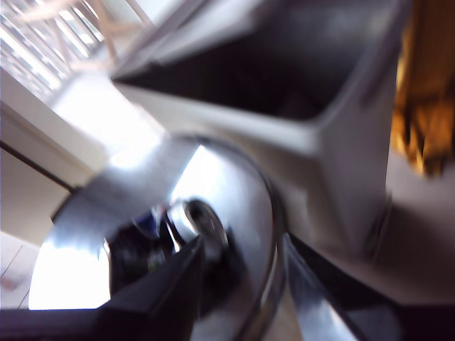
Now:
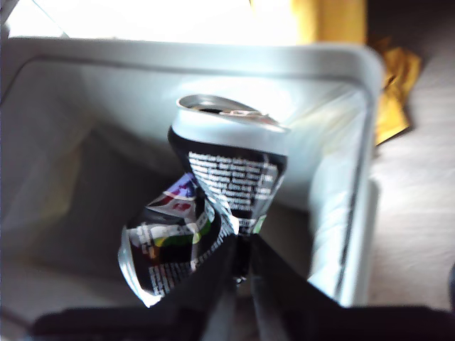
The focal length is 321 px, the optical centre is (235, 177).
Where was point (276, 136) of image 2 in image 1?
out of view
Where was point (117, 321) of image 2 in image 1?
on the gripper
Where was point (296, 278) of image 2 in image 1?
on the gripper
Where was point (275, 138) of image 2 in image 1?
out of view
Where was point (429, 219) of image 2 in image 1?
out of view
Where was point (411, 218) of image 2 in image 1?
out of view
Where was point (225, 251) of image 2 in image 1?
on the gripper
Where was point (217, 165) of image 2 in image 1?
out of view
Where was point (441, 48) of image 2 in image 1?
out of view
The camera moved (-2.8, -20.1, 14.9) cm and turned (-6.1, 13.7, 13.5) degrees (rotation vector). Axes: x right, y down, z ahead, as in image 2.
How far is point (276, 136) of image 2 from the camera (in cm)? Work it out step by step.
Match in image 1: out of view, so can't triangulate
Estimated depth: about 12.7 cm
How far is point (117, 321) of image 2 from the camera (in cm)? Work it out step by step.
Match in image 1: it moves with the camera, so can't triangulate
Estimated depth: about 5.6 cm
